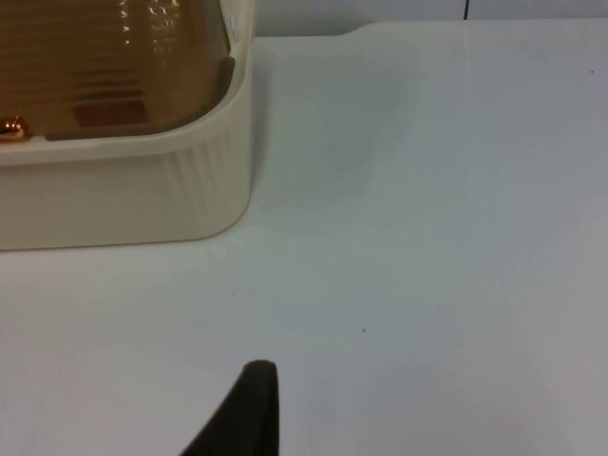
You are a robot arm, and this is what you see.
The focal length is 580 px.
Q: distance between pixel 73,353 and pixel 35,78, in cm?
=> approx. 20.2cm
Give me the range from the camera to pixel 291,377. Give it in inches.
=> approx. 16.4in
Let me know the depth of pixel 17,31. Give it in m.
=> approx. 0.383m
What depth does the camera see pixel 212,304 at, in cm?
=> approx. 46.3cm
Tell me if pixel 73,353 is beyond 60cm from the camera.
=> no
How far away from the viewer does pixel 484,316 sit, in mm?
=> approx. 436mm
